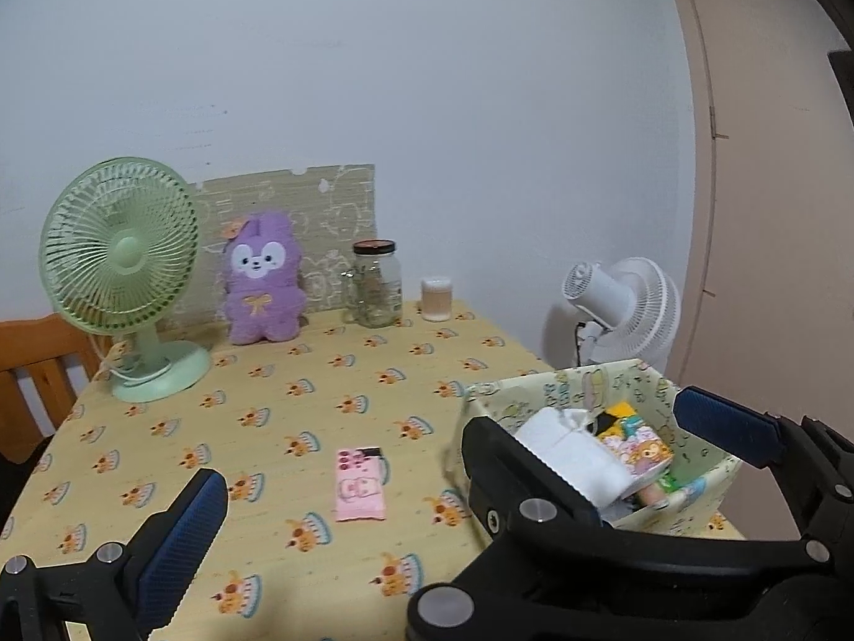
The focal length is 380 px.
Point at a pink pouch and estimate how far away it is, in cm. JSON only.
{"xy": [359, 484], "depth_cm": 31.9}
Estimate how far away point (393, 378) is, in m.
0.50
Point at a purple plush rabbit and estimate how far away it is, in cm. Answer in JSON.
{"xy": [264, 279], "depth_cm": 58.5}
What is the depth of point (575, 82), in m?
0.63
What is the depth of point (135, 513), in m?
0.29
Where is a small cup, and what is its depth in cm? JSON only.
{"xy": [436, 299], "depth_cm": 65.8}
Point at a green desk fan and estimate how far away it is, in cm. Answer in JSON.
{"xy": [125, 267], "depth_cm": 35.4}
